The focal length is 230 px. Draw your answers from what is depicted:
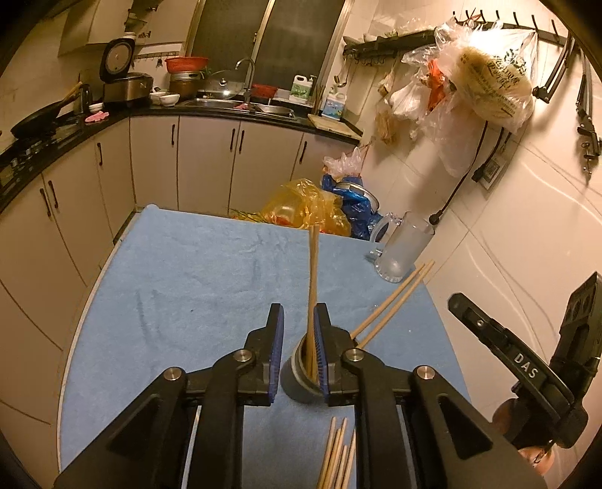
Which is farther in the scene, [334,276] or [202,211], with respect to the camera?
[202,211]

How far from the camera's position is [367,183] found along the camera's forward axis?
113.7cm

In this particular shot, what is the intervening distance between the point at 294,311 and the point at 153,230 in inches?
12.96

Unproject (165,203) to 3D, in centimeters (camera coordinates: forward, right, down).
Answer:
(139.5, -92.9, -33.1)

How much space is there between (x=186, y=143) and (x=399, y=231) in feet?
4.100

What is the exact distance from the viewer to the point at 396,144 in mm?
892

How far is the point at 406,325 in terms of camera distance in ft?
1.375

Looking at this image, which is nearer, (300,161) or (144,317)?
(144,317)

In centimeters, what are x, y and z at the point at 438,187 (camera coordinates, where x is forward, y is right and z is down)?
(65.0, 46.3, -21.1)

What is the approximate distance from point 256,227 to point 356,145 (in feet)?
3.430

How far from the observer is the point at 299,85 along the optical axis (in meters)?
1.425

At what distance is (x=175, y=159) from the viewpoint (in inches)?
46.78

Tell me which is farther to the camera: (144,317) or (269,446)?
(144,317)

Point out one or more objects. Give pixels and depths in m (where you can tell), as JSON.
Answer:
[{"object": "holder", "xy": [301, 379], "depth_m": 0.223}, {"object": "chopstick", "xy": [313, 285]}]

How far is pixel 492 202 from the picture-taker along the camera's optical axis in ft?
1.461

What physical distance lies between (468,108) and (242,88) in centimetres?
156.4

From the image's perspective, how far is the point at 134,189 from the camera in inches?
49.83

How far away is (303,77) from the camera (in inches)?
54.50
